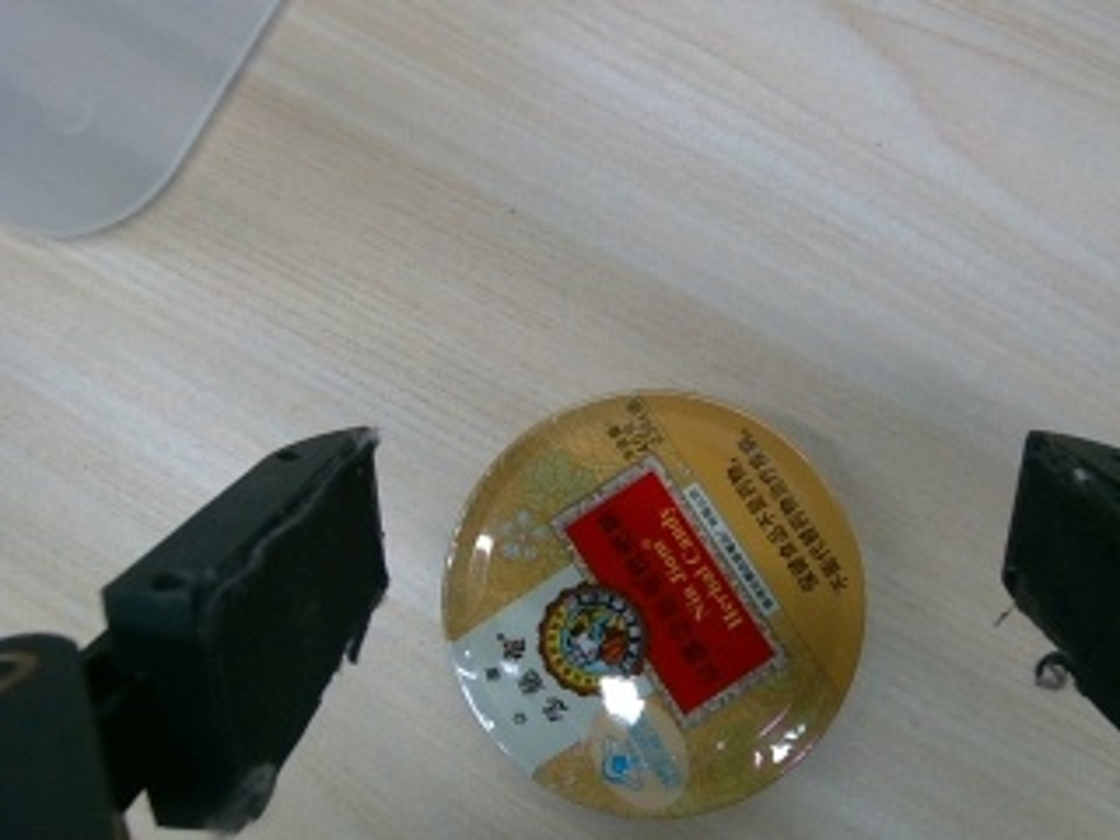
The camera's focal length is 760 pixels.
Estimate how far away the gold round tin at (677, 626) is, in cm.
12.7
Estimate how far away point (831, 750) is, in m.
0.15
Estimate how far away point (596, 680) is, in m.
0.13
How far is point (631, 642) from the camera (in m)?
0.13
